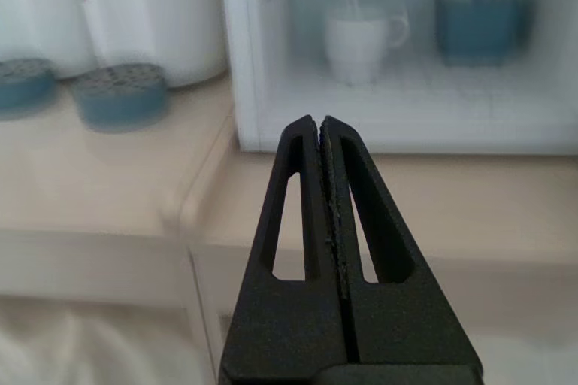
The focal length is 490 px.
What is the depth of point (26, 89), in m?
0.673
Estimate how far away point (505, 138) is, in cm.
48.7
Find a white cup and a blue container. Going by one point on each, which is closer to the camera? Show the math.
White cup: pixel (364, 32), depth ≈ 52.7 cm
Blue container: pixel (121, 96), depth ≈ 60.1 cm
Compare the depths: 52.7 < 60.1
Closer: white cup
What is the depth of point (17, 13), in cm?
71.3
